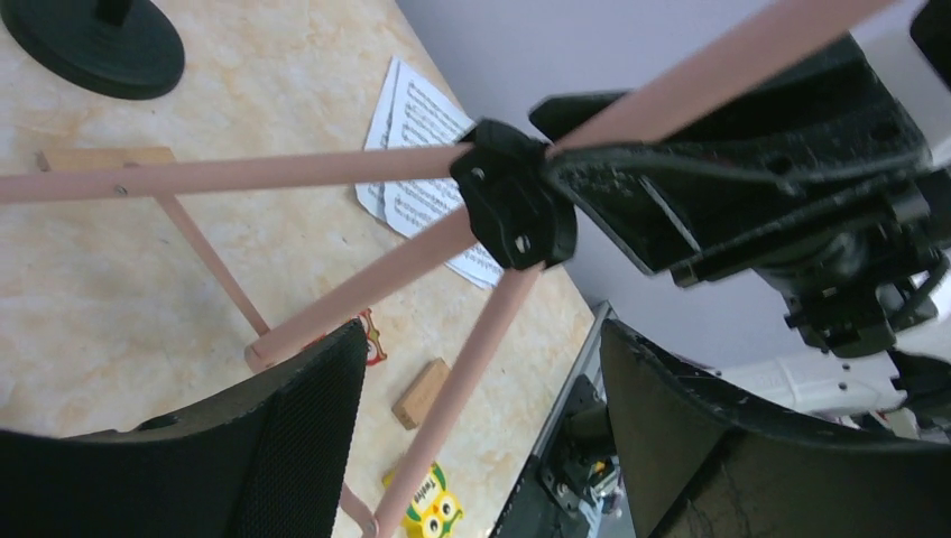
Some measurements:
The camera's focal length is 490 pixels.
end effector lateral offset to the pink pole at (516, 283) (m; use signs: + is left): -0.013
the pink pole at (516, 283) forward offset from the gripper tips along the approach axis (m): 0.036
